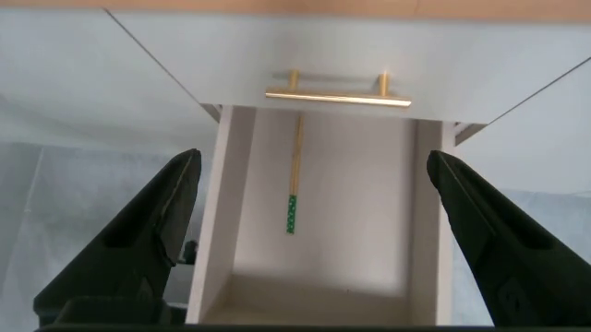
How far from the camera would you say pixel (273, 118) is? 0.622 m
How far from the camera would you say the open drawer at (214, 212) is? 0.464 m
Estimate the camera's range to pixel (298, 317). 0.551 m
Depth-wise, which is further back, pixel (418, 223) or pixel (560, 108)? pixel (418, 223)
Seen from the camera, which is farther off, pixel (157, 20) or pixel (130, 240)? pixel (157, 20)
